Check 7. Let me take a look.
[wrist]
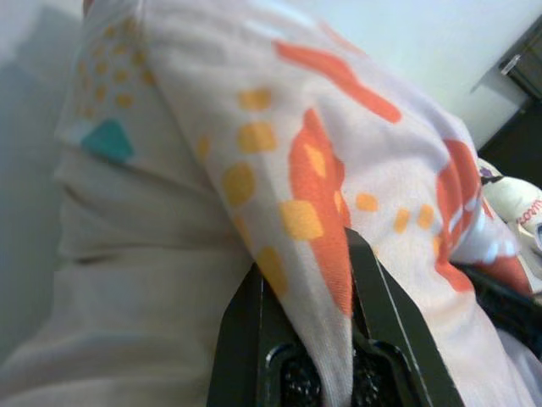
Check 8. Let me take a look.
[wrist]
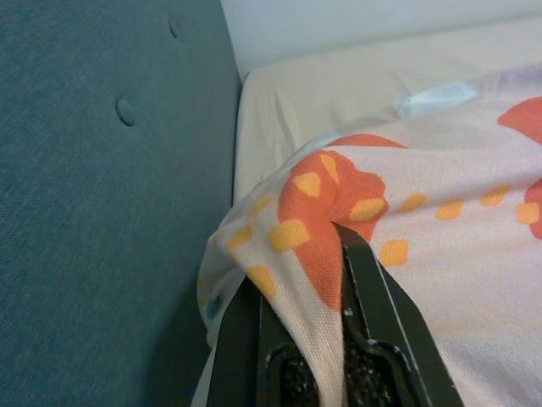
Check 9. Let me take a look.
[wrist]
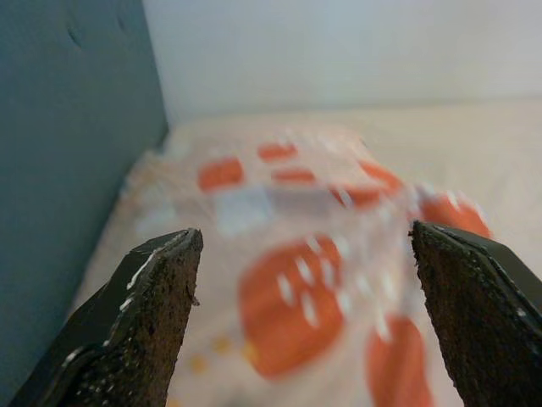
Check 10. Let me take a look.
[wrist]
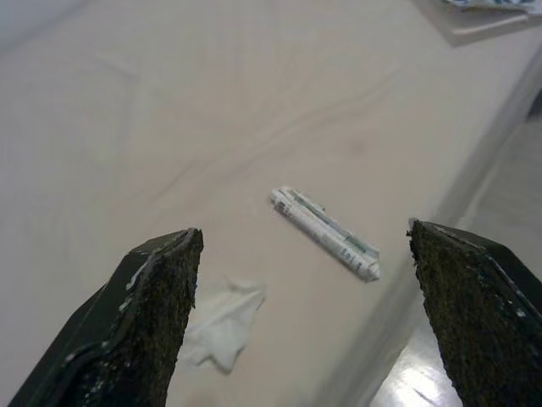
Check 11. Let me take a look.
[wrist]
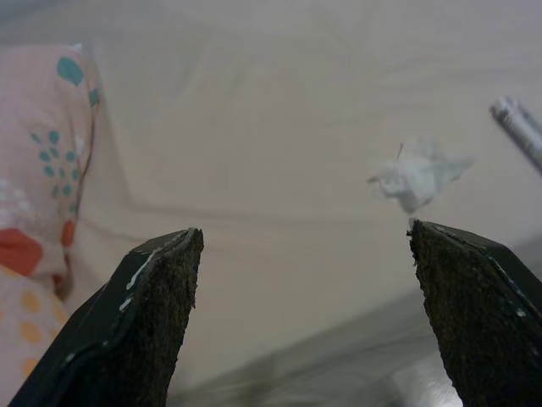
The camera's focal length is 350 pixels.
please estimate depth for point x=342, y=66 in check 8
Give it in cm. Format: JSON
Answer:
{"result_cm": 83.3}
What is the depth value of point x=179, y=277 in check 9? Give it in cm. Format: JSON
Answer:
{"result_cm": 9.0}
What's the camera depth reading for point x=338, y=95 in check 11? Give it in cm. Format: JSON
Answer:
{"result_cm": 45.6}
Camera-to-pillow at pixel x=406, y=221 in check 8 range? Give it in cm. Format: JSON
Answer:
{"result_cm": 11.2}
